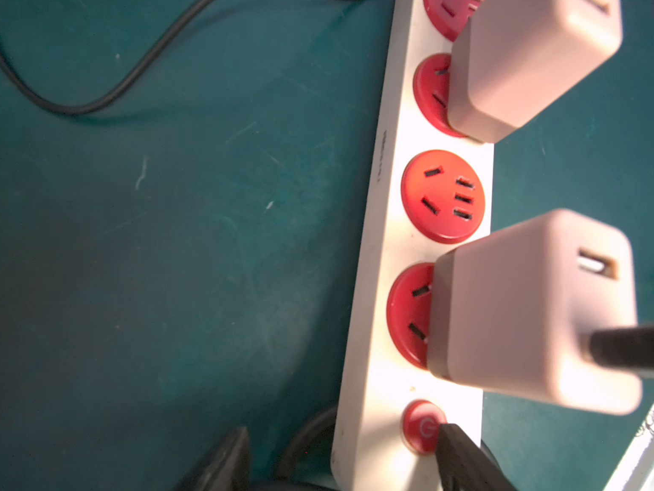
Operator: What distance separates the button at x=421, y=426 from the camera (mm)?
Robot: 86 mm
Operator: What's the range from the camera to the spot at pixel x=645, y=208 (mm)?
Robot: 172 mm
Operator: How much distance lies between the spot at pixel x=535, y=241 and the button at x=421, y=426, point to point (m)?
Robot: 0.062 m
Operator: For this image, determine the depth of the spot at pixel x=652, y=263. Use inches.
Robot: 6.5 in
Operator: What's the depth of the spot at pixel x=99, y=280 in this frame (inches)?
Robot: 4.4 in
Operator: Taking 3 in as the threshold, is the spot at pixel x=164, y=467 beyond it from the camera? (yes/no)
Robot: Yes
